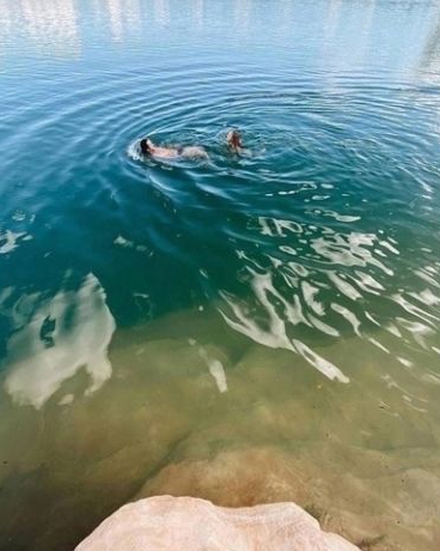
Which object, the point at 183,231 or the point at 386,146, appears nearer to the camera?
the point at 183,231

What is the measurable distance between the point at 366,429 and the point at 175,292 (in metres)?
3.62

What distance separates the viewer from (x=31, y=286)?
710 centimetres

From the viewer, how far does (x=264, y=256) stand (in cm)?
765

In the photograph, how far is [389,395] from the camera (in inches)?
213

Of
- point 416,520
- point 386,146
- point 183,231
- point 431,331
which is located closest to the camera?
point 416,520

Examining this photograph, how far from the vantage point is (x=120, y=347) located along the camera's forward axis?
6.13 m

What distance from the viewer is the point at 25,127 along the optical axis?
13.4 m

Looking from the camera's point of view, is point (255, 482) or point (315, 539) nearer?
point (315, 539)

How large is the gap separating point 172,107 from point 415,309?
12213mm

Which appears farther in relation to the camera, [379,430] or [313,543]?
[379,430]

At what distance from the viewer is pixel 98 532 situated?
3.34 m

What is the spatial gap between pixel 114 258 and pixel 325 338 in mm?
4232

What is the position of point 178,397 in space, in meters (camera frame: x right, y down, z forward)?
(-0.57, 1.64, 5.52)

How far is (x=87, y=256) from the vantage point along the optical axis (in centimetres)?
781

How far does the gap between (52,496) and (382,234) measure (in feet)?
23.7

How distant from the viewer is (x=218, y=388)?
561 cm

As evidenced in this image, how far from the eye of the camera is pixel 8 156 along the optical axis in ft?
37.9

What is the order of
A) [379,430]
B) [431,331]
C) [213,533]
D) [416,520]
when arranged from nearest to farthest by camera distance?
[213,533] < [416,520] < [379,430] < [431,331]

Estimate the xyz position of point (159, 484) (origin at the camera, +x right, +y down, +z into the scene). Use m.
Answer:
(-0.67, 2.30, 4.54)

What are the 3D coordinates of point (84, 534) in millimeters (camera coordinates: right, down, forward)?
(-1381, 2615, 4170)

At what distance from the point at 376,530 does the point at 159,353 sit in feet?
11.1

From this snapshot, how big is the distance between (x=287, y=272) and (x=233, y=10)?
51917 mm
